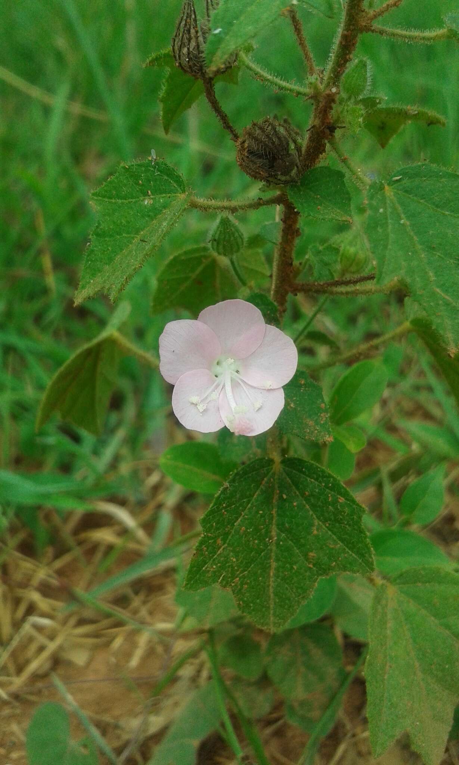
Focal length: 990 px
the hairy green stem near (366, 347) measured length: 3.2 centimetres.
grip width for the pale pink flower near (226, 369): 3.7 centimetres.
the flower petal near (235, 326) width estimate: 1.6 centimetres.
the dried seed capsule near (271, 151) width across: 1.8 centimetres.
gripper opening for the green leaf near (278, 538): 5.0 centimetres.
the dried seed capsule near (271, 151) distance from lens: 24.3 centimetres.
